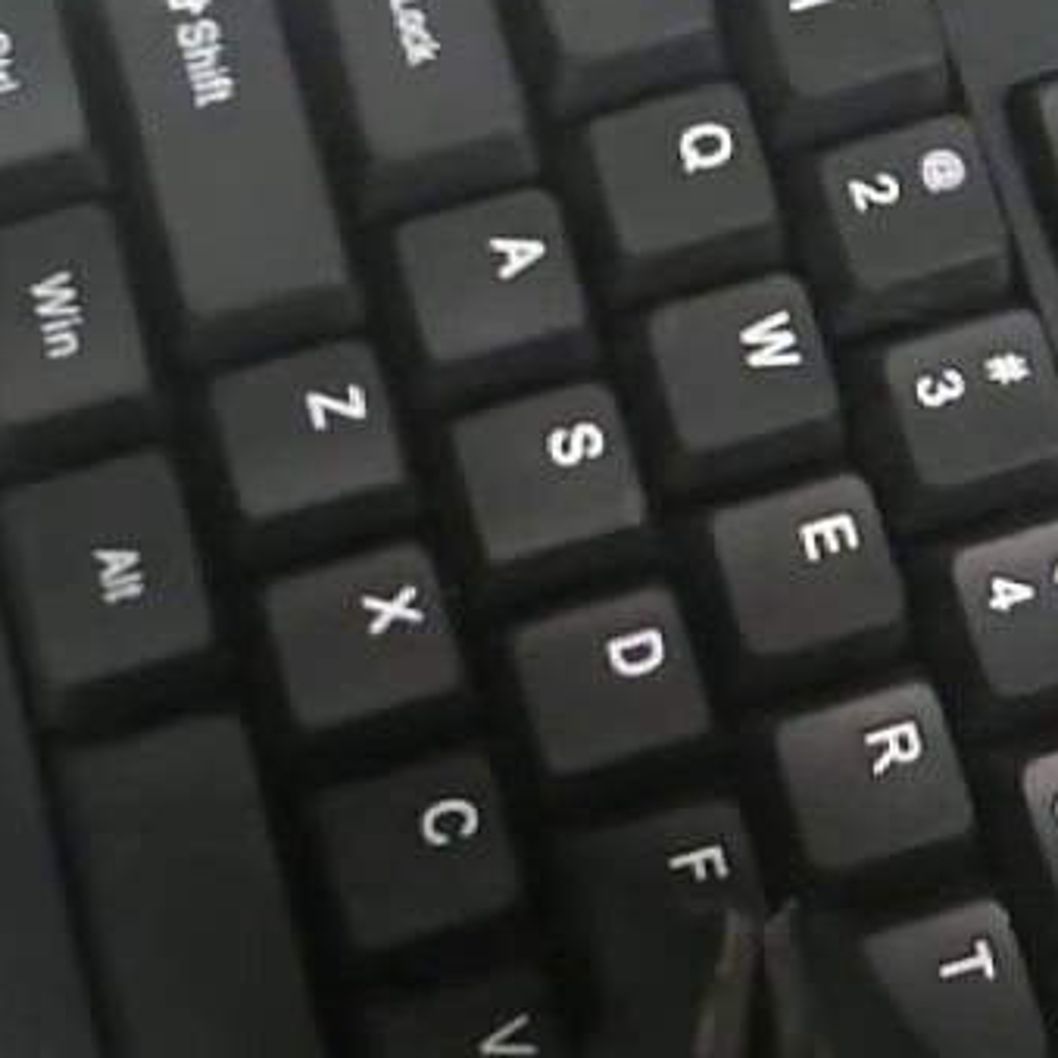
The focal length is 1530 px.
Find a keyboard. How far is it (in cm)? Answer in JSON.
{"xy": [432, 454], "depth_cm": 13.5}
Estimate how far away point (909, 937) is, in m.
0.127
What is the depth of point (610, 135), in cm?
13.8
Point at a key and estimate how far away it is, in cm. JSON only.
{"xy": [195, 959], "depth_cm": 12.7}
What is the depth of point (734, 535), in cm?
13.2
